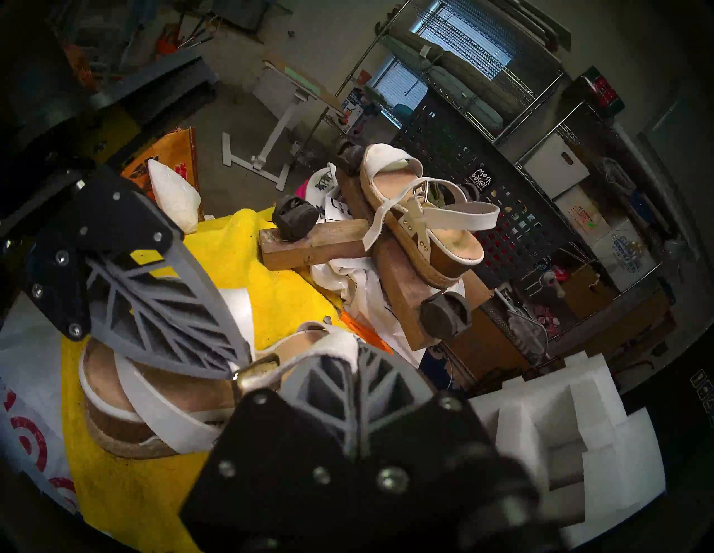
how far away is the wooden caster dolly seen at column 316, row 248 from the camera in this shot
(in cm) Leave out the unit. 33.4
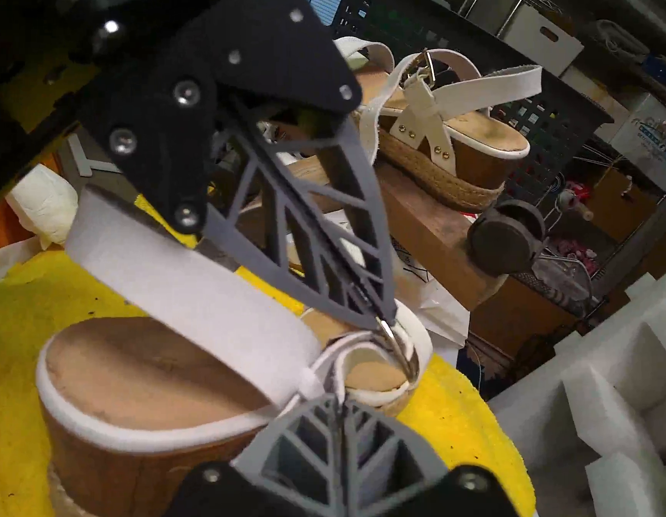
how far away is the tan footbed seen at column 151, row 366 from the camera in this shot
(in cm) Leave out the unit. 9.8
